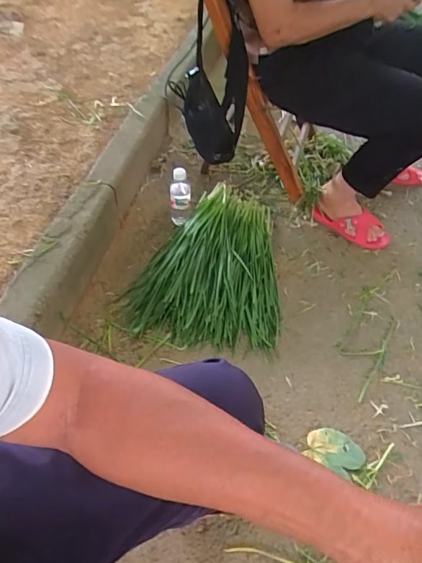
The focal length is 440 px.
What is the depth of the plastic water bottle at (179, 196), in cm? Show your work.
Opposite edges: (179, 167), (181, 225)
True span ≈ 16.1 cm
Span in the image = √((181 − 179)² + (225 − 167)²) = 58 px
Distance from the camera = focal length × true span / span in the image = 440 × 16.1 / 58 = 122.1 cm
